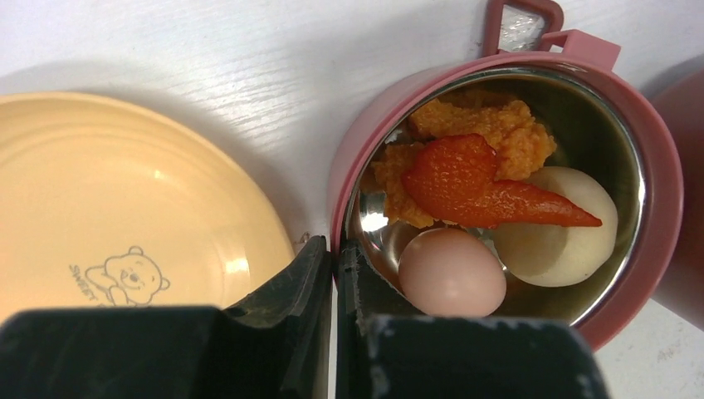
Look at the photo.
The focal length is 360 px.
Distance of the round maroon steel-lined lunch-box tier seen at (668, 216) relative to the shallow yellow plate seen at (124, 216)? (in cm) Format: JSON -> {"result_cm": 25.9}
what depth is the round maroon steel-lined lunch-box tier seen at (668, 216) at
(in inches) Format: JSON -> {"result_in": 6.0}
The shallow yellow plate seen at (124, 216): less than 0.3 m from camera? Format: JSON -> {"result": true}
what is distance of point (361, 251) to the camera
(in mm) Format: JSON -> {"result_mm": 124}
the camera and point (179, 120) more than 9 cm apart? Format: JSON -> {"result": true}
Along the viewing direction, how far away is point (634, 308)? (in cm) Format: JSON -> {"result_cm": 16.1}
